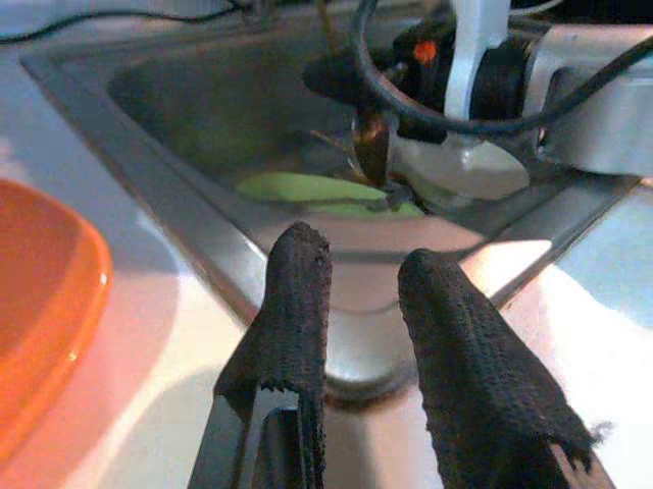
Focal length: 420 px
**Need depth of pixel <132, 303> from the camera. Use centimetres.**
14.5 cm.

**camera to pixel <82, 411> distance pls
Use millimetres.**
The depth is 116 mm.

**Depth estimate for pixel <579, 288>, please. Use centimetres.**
It's roughly 15.3 cm from the lens.

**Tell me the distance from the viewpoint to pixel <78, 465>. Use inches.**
It's about 4.1 in away.

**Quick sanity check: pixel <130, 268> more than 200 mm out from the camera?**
no

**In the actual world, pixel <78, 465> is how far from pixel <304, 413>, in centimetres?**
Estimated: 8.2 cm.

